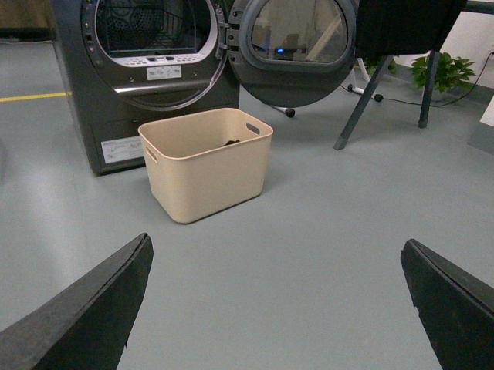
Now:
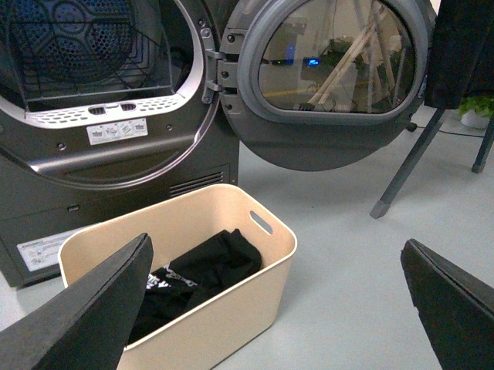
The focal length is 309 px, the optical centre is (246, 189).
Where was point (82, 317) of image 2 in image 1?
on the gripper
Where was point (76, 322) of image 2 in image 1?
on the gripper
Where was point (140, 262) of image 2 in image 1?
on the gripper
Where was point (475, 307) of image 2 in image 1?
on the gripper
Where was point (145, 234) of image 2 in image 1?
on the gripper
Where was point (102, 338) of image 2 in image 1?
on the gripper
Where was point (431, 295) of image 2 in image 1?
on the gripper
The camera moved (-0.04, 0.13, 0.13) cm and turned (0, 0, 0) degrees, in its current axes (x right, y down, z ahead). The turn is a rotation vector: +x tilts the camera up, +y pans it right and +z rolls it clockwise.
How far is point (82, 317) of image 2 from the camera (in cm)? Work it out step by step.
Match in image 1: it moves with the camera, so can't triangulate
Depth by eye ≈ 6.5 cm
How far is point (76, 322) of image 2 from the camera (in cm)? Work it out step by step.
Match in image 1: it moves with the camera, so can't triangulate
Depth by eye ≈ 6.3 cm
